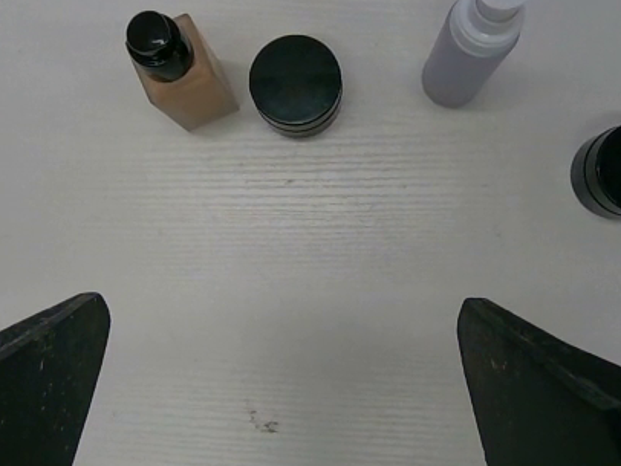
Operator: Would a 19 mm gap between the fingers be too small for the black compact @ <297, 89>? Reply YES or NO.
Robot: YES
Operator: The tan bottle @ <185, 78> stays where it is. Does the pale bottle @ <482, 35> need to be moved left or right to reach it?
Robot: left
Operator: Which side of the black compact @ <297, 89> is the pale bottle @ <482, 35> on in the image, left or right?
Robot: right
